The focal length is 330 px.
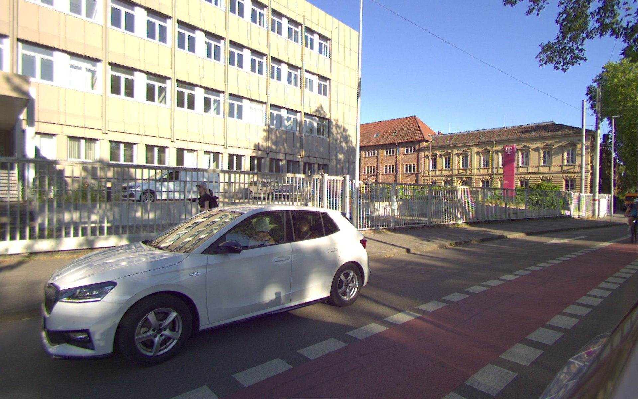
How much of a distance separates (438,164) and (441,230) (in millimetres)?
48991

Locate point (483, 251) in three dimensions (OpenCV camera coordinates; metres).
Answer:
(4.84, 1.55, 9.47)

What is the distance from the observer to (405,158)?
209ft

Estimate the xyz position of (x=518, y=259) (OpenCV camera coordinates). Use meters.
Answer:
(5.03, 1.52, 8.16)

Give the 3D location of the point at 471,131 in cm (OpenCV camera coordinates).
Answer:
(2817, -1112, 5941)

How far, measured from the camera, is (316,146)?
3792cm

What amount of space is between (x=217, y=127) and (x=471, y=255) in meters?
25.1

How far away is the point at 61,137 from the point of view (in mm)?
21189

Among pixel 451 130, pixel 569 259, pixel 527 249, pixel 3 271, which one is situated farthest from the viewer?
pixel 451 130

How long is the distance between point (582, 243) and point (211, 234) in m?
13.0

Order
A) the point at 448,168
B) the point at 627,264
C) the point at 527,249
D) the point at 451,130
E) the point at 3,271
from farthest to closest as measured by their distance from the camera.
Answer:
the point at 451,130, the point at 448,168, the point at 527,249, the point at 627,264, the point at 3,271

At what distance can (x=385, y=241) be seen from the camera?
34.2ft

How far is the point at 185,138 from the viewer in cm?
2687

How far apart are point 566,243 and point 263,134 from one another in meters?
26.4

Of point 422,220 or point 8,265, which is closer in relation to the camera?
point 8,265

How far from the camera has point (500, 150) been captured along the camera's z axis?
171 ft

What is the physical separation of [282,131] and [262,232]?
3111 centimetres

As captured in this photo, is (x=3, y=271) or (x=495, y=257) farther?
(x=495, y=257)

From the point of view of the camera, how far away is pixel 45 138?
2105 cm

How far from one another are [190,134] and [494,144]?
46.7 meters

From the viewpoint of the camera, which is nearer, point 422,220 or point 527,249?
point 527,249

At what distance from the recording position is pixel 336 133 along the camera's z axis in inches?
1586

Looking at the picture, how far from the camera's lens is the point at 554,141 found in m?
47.0
